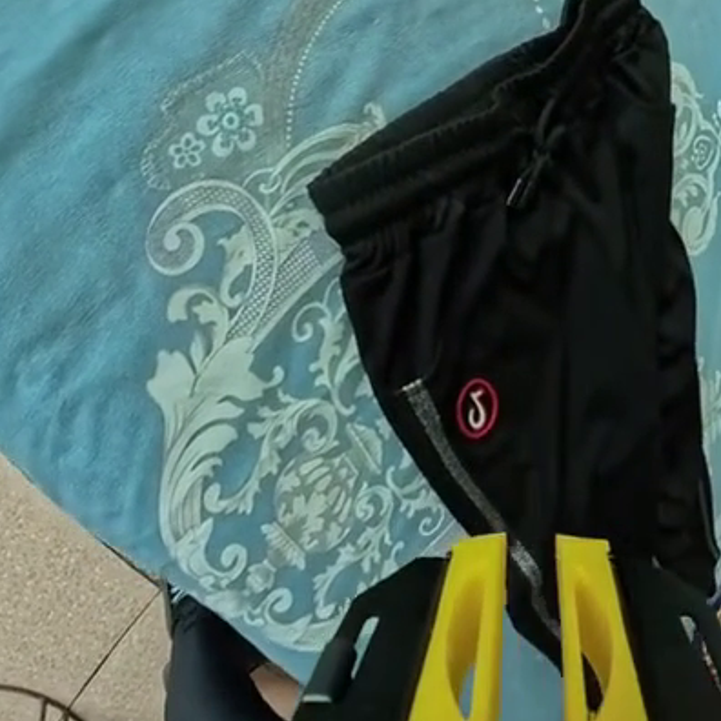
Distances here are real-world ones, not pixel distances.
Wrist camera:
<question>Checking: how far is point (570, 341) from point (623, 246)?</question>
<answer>12.5 cm or so.</answer>
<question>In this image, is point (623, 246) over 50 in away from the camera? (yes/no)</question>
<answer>no</answer>
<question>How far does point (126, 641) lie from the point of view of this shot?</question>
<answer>Approximately 84.4 cm.</answer>
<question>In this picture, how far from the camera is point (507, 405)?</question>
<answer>Approximately 46.7 cm.</answer>
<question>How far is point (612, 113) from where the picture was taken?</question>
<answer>Estimated at 45.1 cm.</answer>
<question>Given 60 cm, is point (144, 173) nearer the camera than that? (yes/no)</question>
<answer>yes</answer>
